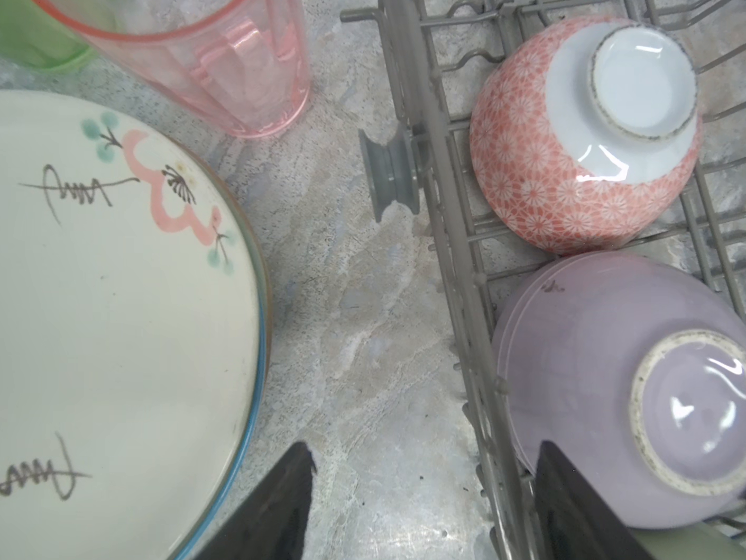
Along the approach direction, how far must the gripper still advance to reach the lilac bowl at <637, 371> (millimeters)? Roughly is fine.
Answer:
30 millimetres
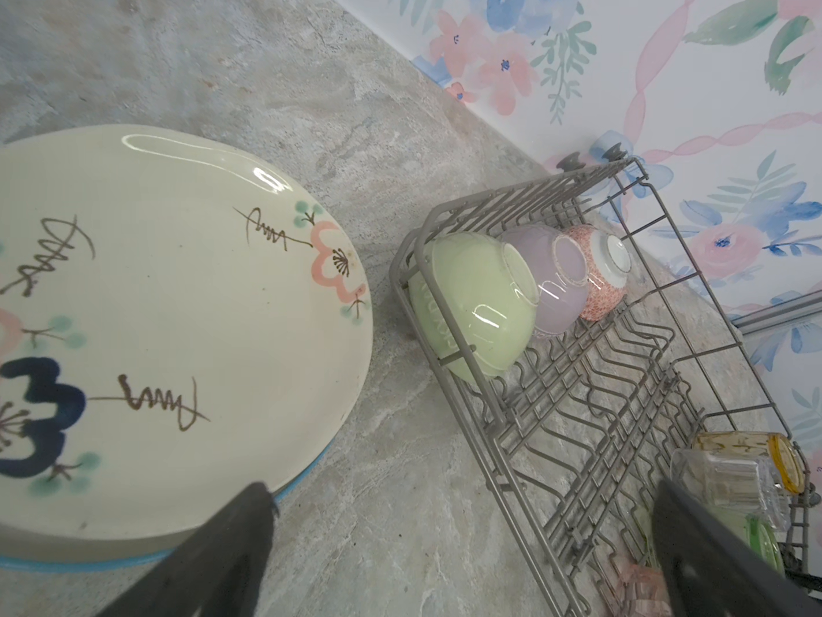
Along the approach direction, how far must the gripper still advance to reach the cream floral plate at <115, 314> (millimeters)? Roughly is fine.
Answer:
102 millimetres
